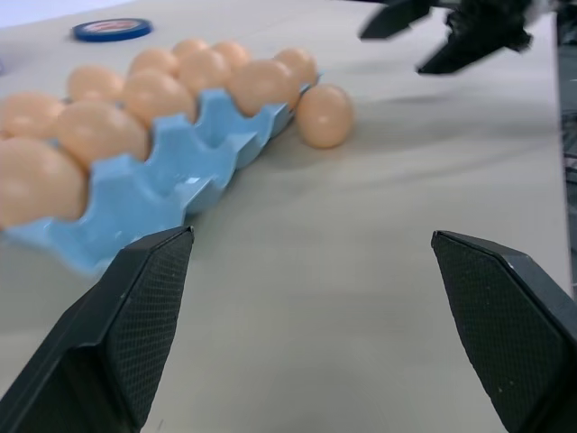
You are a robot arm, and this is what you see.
(1) The surface at 544,398 and the surface at 297,184: which is further from the camera?
Solution: surface at 297,184
(2) please estimate depth for the surface at 503,293
(Unit: meters)
Solution: 0.071
(3) Checking: how far is the surface at 64,42 from my camera right now, in meters?
Solution: 0.531
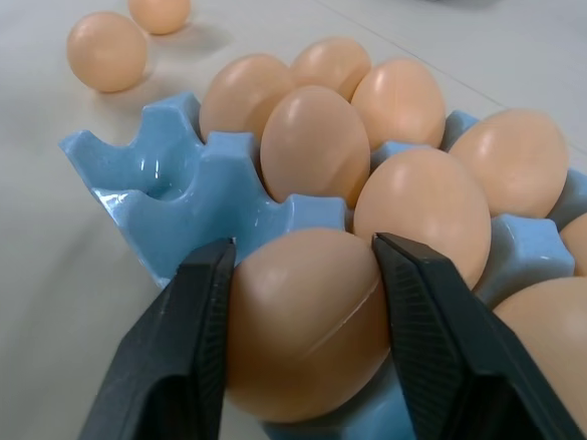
(4) The surface at 290,211 and the surface at 361,261: which is further from the camera?
Solution: surface at 290,211
(5) please estimate depth for the surface at 343,142
(Unit: meters)
Solution: 0.134
(6) Checking: how far is the surface at 400,239 from my camera right now, in meters?
Solution: 0.092
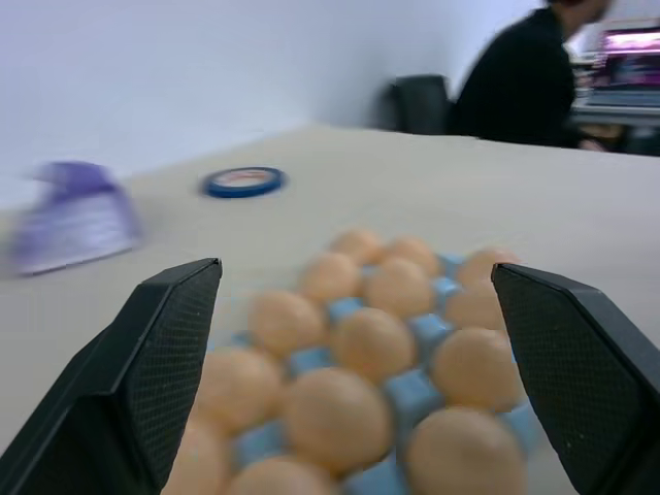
(7) The surface at 321,392 and the surface at 352,349: which is further from the camera?
Solution: surface at 352,349
(8) please estimate depth for the surface at 356,311
(Unit: meters)
Solution: 0.214
(9) Checking: how far is the surface at 300,420 from my camera right now, in meters?
Solution: 0.161
